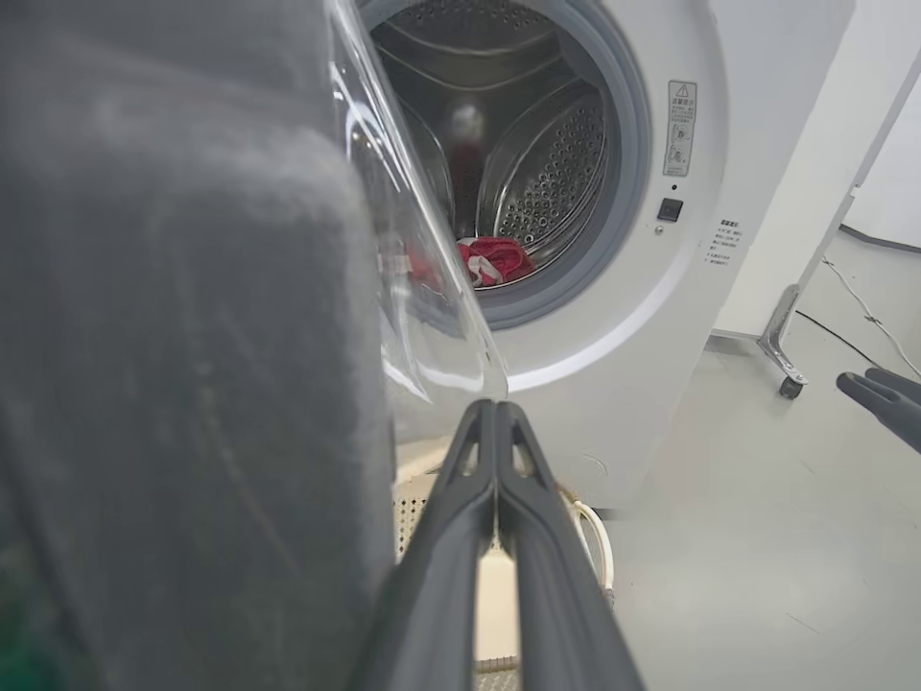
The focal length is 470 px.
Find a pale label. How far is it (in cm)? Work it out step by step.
Location: (682, 127)
Edges: (677, 176), (683, 81)
Size in pixels = √((683 - 677)² + (176 - 81)²) = 95 px
Real size ≈ 7.8 cm
Depth = focal length · real size / size in pixels = 470 · 7.8 / 95 = 38.6 cm
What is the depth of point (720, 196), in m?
0.426
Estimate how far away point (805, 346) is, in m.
1.319
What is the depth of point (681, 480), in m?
0.789
